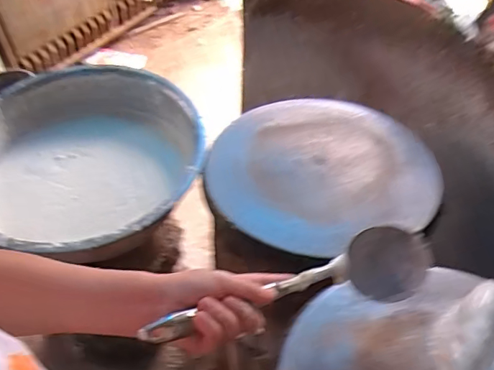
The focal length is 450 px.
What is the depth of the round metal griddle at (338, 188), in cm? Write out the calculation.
Endpoints: (205, 160), (443, 194)
True size ~ 40.9 cm
Size in pixels = sqrt((443 - 205)**2 + (194 - 160)**2) = 240 px
Depth = focal length * true size / size in pixels = 450 * 40.9 / 240 = 76.7 cm
